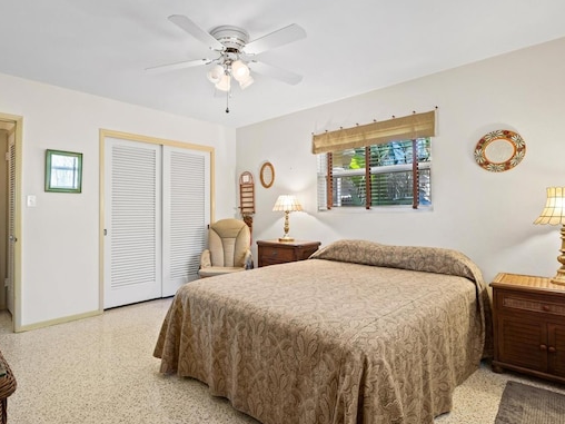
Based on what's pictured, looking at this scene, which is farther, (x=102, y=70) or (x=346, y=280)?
(x=102, y=70)

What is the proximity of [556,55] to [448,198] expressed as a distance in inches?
51.3

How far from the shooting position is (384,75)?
3.26 meters

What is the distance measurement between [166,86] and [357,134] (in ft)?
6.88

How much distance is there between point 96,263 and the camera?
12.1ft

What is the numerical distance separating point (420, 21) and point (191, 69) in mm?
1893

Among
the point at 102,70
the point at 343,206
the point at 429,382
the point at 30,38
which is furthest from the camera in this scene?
the point at 343,206

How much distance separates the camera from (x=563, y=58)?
8.79 ft

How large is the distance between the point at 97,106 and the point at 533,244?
4436 millimetres

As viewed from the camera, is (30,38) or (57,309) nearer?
(30,38)

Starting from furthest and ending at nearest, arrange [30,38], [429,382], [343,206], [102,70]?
[343,206]
[102,70]
[30,38]
[429,382]

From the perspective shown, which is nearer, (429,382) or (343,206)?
(429,382)

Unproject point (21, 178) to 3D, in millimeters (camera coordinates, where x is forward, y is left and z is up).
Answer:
(3157, 2573, 329)

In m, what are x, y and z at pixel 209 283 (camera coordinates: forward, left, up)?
(2.34, 0.52, -0.50)

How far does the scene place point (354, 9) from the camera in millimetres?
2200

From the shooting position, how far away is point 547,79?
2738 millimetres

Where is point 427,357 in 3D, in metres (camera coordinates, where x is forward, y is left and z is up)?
(1.76, -0.74, -0.75)

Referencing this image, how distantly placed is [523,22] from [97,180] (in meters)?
4.11

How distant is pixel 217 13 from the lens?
2.17 metres

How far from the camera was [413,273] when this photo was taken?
2.81 meters

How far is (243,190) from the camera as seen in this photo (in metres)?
5.07

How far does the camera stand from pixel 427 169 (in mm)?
3366

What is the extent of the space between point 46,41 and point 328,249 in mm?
3049
